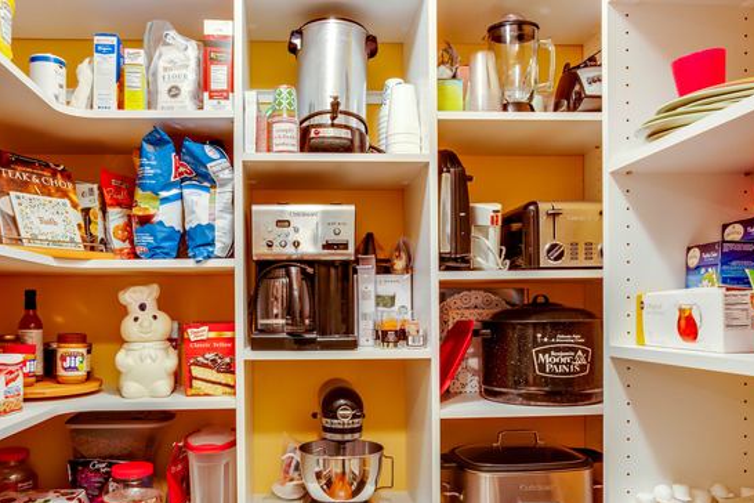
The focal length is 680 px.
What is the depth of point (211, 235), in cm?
166.2
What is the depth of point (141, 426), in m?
1.843
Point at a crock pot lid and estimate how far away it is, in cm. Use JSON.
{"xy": [518, 458], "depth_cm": 175.7}
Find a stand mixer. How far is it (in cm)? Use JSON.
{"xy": [341, 466], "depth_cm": 167.7}
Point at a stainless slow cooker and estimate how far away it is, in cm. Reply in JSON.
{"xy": [518, 488], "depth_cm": 167.7}
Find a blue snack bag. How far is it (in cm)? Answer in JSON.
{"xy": [158, 199], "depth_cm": 169.2}
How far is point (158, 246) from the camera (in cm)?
168.7
